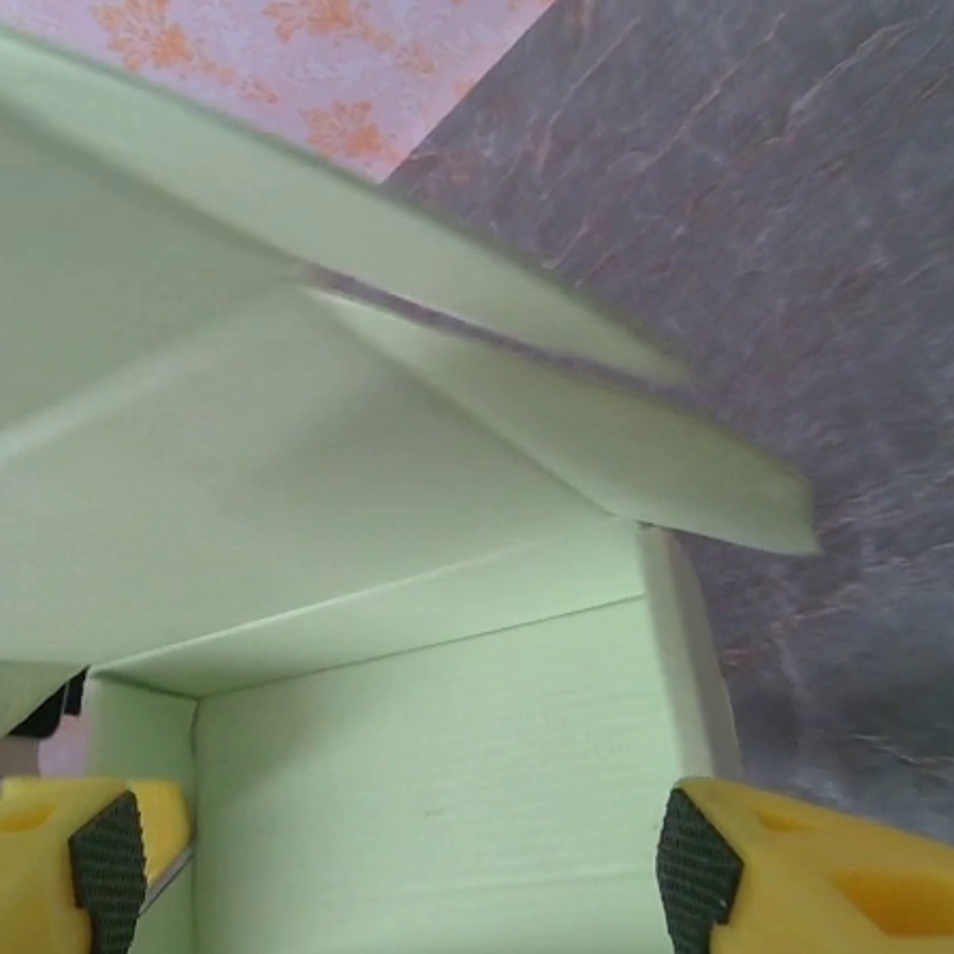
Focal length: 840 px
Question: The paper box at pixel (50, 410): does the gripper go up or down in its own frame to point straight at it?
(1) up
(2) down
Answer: (1)

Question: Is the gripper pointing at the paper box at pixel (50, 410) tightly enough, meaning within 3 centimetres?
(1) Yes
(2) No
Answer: (2)

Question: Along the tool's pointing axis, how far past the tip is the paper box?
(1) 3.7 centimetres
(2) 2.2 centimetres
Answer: (2)

